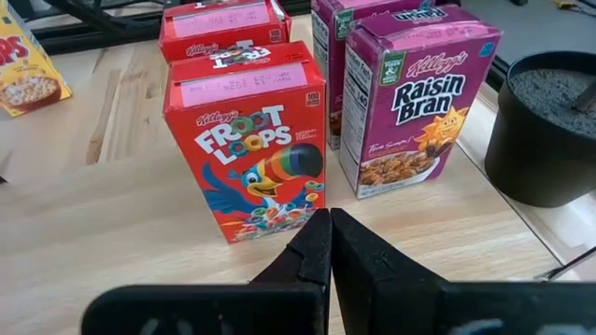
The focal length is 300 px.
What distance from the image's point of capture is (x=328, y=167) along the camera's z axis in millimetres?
262

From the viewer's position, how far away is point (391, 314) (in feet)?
0.166

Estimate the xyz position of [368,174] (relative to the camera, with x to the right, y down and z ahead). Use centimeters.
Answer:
(5.0, 0.5, 21.6)

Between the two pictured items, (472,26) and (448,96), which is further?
(448,96)

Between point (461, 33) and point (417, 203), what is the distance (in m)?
0.125

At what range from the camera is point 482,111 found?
0.367 m

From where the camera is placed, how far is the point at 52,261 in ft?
0.717

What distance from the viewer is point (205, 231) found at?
22.7 centimetres

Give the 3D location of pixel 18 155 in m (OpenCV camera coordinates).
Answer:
(-0.330, -0.014, 0.363)

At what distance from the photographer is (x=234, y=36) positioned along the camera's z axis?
0.180 meters

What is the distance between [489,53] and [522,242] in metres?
0.133

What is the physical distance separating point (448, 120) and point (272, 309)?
7.70 inches

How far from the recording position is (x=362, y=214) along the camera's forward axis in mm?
229

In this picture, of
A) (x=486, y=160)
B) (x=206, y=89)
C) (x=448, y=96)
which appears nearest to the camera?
(x=206, y=89)

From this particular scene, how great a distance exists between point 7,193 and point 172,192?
0.144 m

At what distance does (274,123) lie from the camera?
0.146m

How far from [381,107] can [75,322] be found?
0.749ft

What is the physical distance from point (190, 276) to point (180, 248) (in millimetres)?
24

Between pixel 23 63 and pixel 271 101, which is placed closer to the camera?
pixel 271 101

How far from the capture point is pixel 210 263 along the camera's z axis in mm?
211

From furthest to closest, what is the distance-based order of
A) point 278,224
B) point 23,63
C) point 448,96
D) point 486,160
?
point 23,63 → point 486,160 → point 278,224 → point 448,96

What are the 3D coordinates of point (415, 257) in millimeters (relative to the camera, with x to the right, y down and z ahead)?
(80, 61, 205)

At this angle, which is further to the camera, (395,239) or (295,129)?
(395,239)
